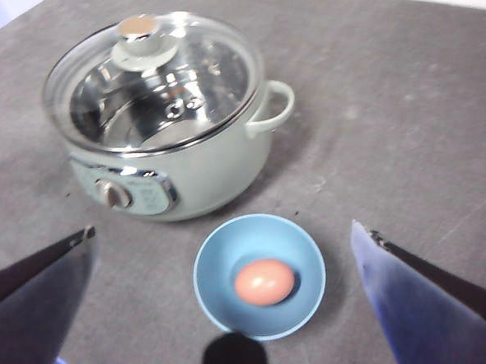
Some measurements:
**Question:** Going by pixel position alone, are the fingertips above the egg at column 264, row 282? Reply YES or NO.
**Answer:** YES.

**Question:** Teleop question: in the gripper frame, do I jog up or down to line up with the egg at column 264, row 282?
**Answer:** It's down in the gripper's frame.

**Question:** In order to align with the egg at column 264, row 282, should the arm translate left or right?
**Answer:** Pretty sure it's right.

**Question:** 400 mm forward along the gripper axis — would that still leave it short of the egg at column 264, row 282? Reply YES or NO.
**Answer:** NO

